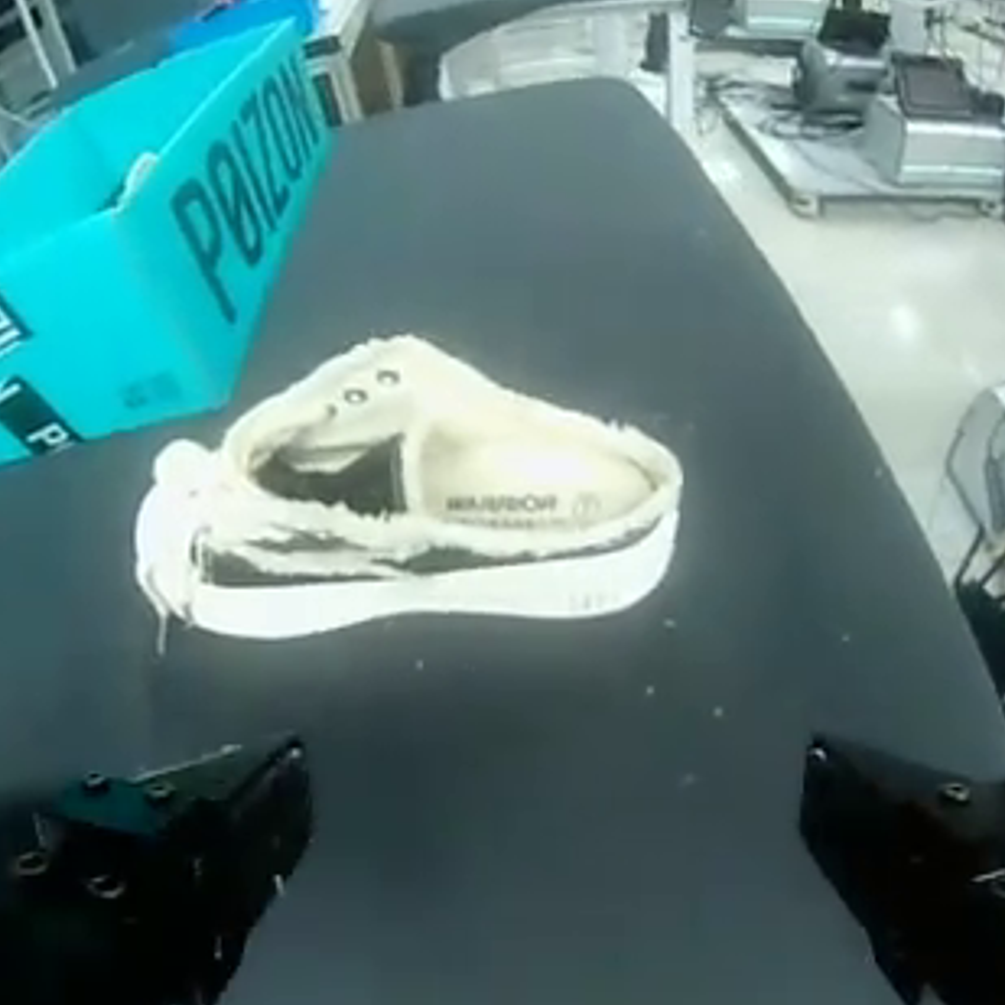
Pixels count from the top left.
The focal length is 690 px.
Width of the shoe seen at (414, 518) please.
Maybe 11.7 cm.
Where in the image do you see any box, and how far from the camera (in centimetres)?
(105, 258), 29.7 cm
